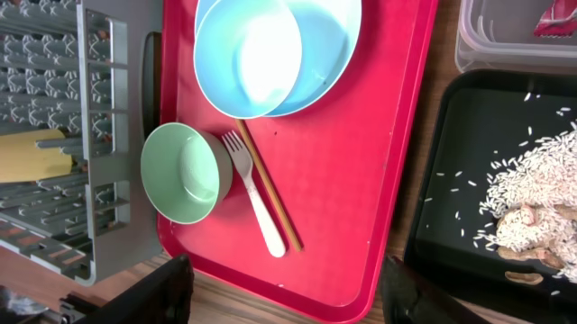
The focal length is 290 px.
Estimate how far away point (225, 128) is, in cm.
35.6
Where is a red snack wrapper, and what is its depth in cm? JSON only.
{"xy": [557, 22], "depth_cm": 21.0}
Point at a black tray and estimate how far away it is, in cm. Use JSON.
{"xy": [488, 115], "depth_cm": 24.9}
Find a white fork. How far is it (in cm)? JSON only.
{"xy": [237, 148], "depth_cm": 34.9}
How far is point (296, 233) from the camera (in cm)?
34.0
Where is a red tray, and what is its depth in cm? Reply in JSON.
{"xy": [334, 147], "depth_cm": 30.7}
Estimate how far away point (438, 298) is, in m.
0.065
